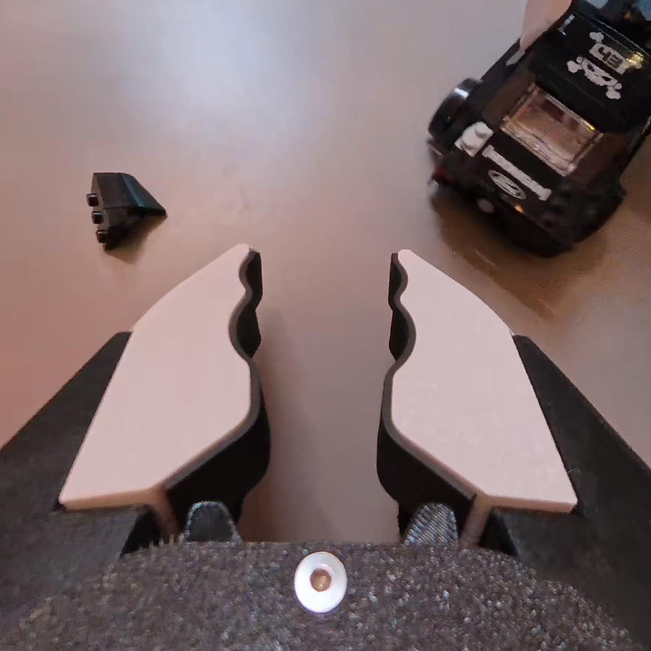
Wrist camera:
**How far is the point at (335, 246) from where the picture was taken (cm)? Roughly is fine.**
Roughly 17 centimeters from the viewpoint.

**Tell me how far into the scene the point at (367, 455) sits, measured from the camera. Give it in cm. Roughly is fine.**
Maybe 16 centimeters.

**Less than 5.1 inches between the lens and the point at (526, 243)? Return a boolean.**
false

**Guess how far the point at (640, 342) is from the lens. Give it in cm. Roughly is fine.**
It's 18 centimeters away.

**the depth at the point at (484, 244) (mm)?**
181 millimeters or so.

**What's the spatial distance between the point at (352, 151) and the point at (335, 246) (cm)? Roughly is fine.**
About 5 centimeters, straight-line.

